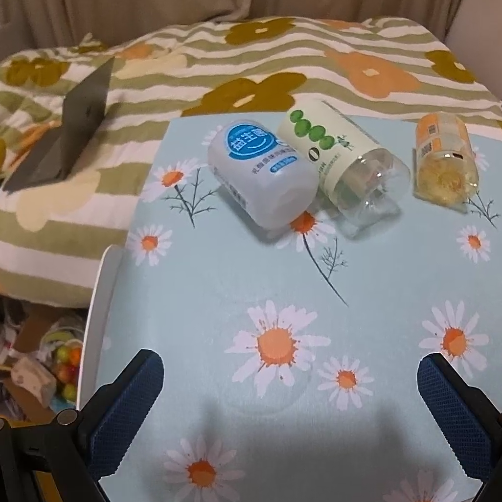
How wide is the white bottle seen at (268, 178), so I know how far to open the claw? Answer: 2.1 inches.
